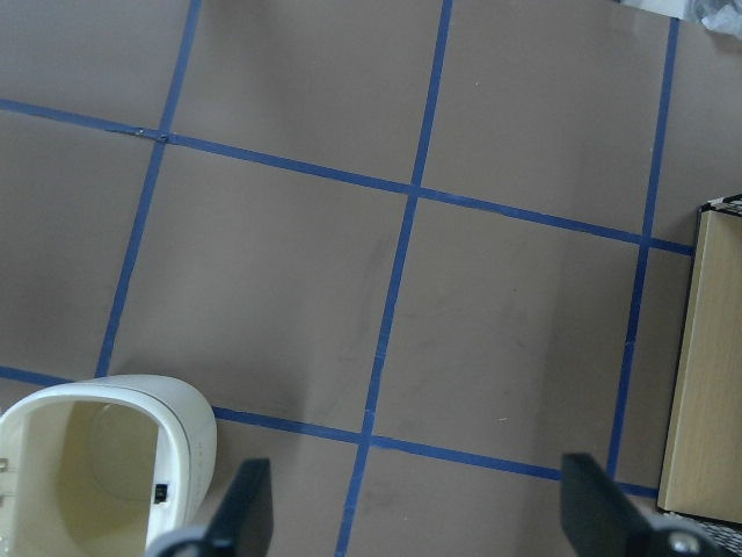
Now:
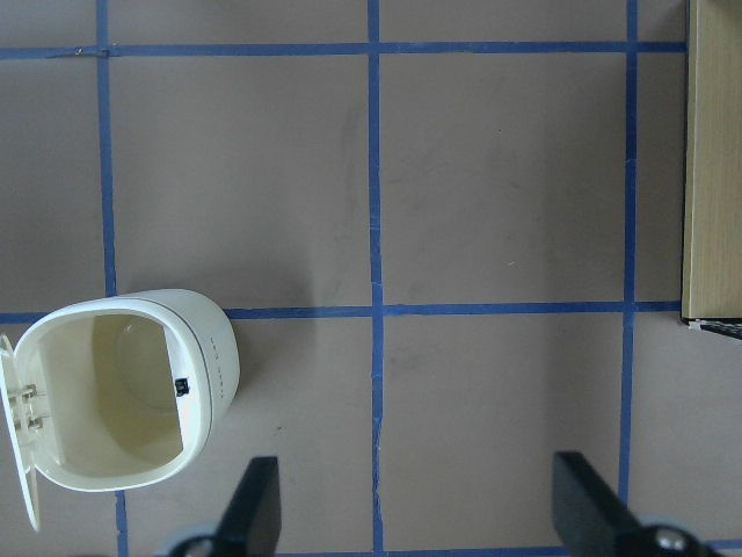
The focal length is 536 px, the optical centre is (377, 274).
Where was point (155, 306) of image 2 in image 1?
[157, 405]
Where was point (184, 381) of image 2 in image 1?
[165, 487]
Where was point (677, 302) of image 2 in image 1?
[655, 490]
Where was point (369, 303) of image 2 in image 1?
[358, 430]
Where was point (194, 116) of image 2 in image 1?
[232, 214]
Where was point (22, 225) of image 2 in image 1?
[33, 280]
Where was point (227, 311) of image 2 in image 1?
[215, 409]
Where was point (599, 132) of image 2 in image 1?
[605, 312]
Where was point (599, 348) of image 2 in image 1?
hidden
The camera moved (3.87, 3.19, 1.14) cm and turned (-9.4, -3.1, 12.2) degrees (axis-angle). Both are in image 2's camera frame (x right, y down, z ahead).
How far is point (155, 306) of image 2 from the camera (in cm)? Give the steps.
Match in image 1: (157, 405)
Lens distortion: small
With the camera's turn undone = (157, 405) rotated by (9.4, 3.1, -12.2) degrees = (218, 352)
Shift in x = 218 - 155 = 63 px
Pixels from centre = 218 - 377 = -159 px
Depth = (focal length * move right - pixels from centre * move ahead) / shift = (536 * 3.87 - (-159) * 1.14) / 63 = (2074.32 - (-181.26)) / 63 = 2255.58 / 63 = 35.8 cm
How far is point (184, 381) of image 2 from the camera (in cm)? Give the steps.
Match in image 1: (165, 487)
Lens distortion: small
With the camera's turn undone = (165, 487) rotated by (9.4, 3.1, -12.2) degrees = (245, 422)
Shift in x = 245 - 184 = 61 px
Pixels from centre = 245 - 377 = -132 px
Depth = (focal length * move right - pixels from centre * move ahead) / shift = (536 * 3.87 - (-132) * 1.14) / 61 = (2074.32 - (-150.48)) / 61 = 2224.8 / 61 = 36.5 cm
